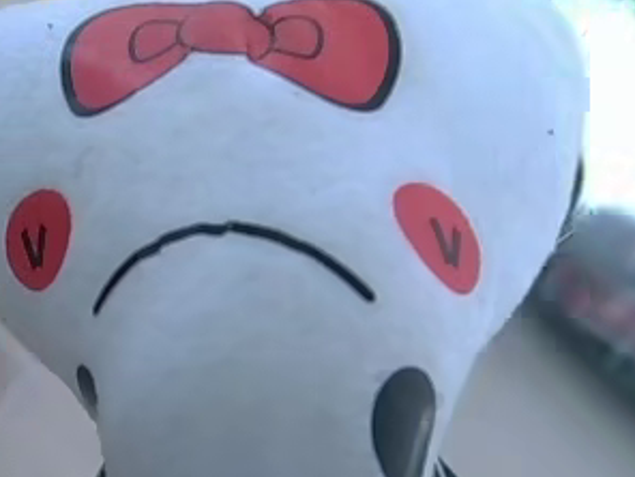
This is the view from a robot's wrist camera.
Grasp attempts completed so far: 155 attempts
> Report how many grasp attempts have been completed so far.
155 grasp attempts have been completed so far.
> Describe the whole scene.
A large white object with a cartoon face fills most of the view, and the face appears upside down, with its dark oval eyes near the bottom and a red bow at the top. It has a curved black mouth line and red oval cheeks with dark marks. Behind it, the background is pale and bright, with a blurry dark grey and reddish object on the right.
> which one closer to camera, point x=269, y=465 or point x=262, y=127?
point x=269, y=465
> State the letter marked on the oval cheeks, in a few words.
The letter V.
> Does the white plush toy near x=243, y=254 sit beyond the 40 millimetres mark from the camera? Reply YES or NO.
YES
